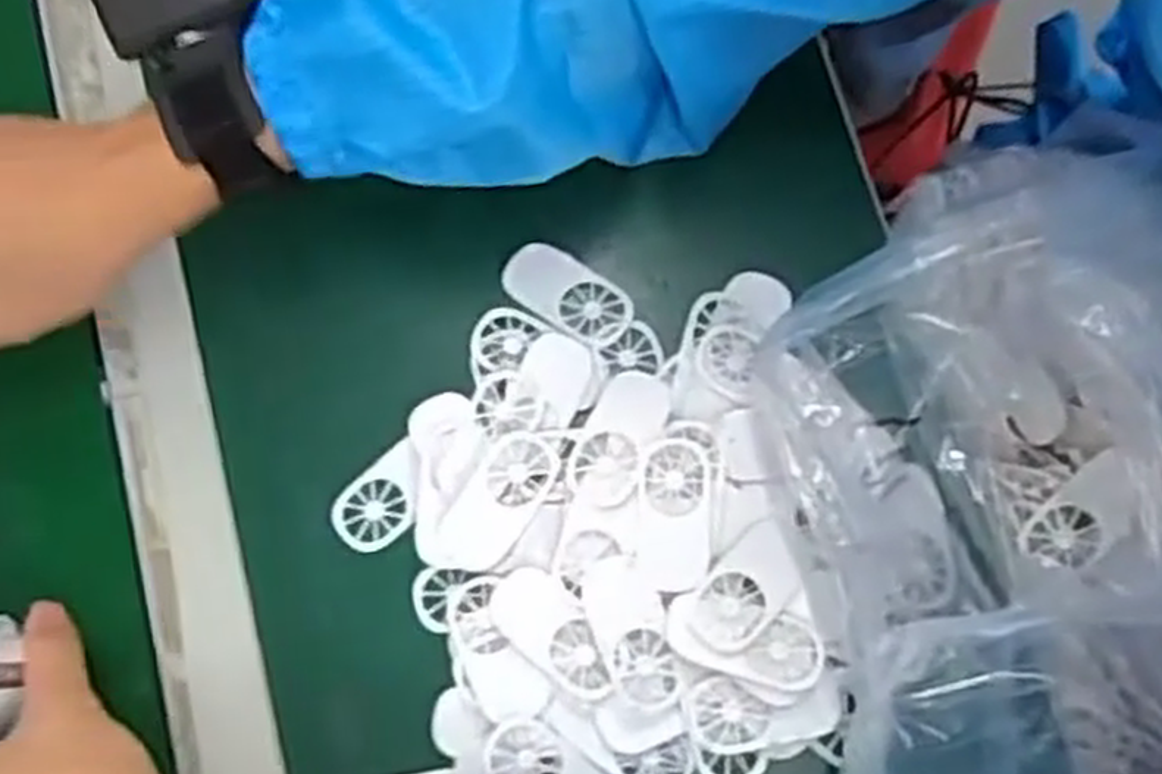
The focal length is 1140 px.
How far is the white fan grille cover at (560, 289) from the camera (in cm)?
47.9
